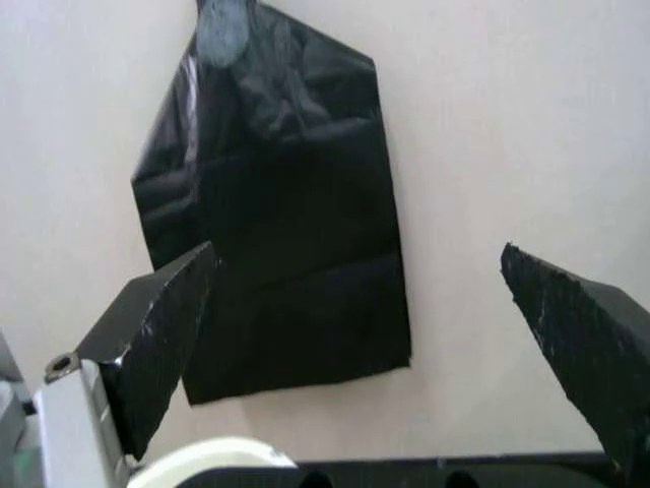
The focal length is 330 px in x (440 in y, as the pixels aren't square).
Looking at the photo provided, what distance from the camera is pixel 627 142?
0.346 m

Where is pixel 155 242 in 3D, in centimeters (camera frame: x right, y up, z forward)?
(-20.7, 0.4, 41.1)

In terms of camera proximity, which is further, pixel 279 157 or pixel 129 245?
pixel 129 245

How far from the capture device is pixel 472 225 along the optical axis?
403mm

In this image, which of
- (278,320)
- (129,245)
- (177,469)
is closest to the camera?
(177,469)

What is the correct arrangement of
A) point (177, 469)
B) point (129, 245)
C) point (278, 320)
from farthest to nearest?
point (129, 245) > point (278, 320) > point (177, 469)

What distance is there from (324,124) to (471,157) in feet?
0.577

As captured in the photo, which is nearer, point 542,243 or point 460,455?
point 542,243

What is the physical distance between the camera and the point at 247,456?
318 millimetres

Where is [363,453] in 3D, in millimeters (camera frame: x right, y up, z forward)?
(68, -254, 536)

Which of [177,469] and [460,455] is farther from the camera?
[460,455]

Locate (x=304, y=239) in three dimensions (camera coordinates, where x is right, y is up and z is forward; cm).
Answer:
(-2.0, 0.6, 38.8)

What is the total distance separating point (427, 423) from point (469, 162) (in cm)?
29.5

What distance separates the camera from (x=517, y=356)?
0.437 metres

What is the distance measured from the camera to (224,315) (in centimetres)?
42.6

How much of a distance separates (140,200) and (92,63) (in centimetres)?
17.8

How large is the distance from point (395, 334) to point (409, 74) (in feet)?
0.763

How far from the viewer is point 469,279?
1.382ft

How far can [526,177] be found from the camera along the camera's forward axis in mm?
376

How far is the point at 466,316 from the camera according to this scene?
1.430ft

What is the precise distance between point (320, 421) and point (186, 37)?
460 millimetres

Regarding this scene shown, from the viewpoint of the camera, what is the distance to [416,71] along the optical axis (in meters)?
0.369

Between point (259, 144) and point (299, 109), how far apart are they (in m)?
0.052
